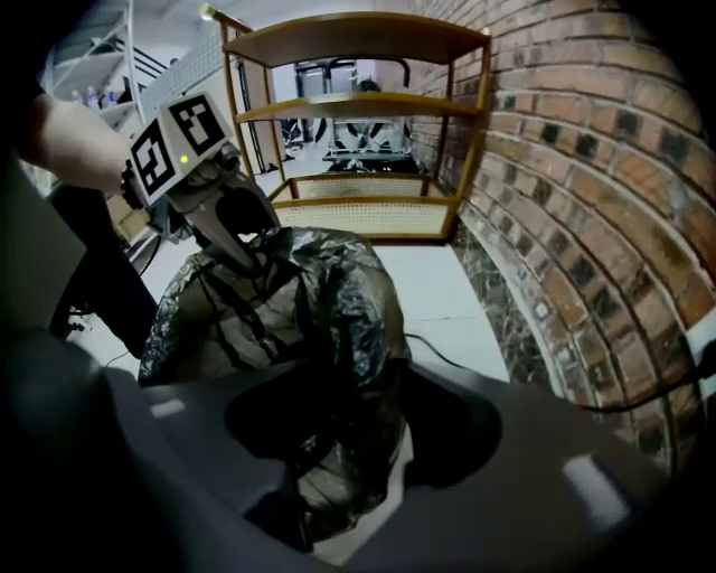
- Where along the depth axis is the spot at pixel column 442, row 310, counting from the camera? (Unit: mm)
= 425
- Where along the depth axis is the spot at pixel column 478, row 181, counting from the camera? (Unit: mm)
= 417
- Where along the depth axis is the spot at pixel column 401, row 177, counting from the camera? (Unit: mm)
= 663
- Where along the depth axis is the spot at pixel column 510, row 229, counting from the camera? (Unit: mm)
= 321
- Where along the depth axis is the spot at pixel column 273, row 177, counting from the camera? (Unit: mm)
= 1508
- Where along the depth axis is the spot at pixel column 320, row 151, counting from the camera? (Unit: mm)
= 1034
